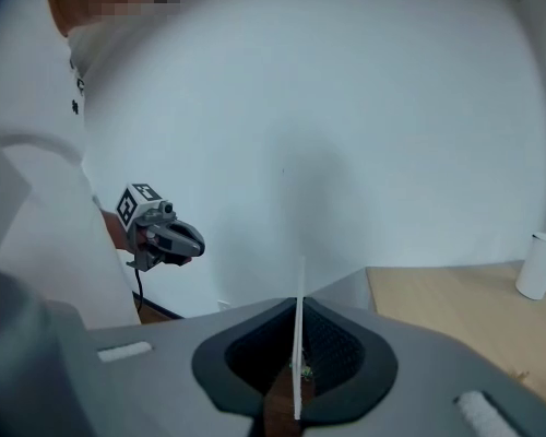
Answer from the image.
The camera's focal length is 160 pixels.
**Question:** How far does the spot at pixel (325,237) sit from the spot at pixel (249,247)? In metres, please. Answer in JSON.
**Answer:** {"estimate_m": 0.36}

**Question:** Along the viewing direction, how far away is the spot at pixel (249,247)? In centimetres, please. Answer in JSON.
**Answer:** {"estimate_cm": 78}

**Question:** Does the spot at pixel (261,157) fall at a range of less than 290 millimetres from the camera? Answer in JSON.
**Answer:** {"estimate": false}

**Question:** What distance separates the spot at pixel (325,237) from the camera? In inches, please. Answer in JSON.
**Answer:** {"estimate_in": 25}

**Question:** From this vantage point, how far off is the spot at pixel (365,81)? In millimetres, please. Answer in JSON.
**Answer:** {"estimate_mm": 431}

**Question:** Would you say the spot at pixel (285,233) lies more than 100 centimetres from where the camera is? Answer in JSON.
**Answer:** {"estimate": false}

